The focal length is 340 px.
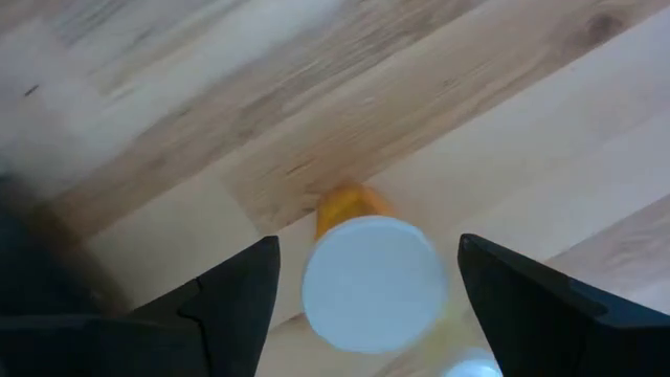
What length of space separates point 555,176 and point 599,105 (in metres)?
0.040

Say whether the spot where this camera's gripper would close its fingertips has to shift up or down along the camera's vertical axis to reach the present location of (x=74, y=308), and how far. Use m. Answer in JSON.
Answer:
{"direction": "down", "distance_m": 0.038}

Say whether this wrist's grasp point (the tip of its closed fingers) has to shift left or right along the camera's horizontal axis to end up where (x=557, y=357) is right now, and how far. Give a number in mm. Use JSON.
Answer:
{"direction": "right", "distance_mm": 32}

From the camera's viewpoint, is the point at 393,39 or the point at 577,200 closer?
the point at 393,39

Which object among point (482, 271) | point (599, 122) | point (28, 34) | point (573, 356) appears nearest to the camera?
point (573, 356)

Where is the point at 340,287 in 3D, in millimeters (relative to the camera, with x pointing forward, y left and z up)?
(104, -1, -29)

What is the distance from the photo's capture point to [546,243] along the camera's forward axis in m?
0.187

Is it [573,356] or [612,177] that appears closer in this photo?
[573,356]

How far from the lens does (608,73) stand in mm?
165

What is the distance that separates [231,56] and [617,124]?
0.194m

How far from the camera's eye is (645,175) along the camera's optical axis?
18.0 cm

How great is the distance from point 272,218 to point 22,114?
0.124 meters

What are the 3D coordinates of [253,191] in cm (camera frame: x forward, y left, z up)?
(17.0, 4.2, 0.0)

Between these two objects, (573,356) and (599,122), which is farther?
(599,122)

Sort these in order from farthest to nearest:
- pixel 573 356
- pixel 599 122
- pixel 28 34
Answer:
pixel 599 122
pixel 28 34
pixel 573 356

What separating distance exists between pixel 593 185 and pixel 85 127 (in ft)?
0.845

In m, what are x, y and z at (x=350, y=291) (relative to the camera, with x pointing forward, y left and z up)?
(0.105, -0.004, -0.031)

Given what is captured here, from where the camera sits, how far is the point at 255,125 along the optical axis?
0.532ft

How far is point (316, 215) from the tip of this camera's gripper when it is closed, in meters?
0.065

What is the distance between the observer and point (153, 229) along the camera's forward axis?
17.2 centimetres

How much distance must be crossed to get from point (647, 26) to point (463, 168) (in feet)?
0.353

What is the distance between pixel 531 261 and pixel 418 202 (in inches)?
3.70

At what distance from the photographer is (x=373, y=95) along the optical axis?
162mm

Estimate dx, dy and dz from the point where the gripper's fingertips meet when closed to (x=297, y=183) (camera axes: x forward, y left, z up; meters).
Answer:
(0.061, 0.030, 0.023)

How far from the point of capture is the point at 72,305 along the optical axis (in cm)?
16.5

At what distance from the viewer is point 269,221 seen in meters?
0.174

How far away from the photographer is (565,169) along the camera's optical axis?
0.176m
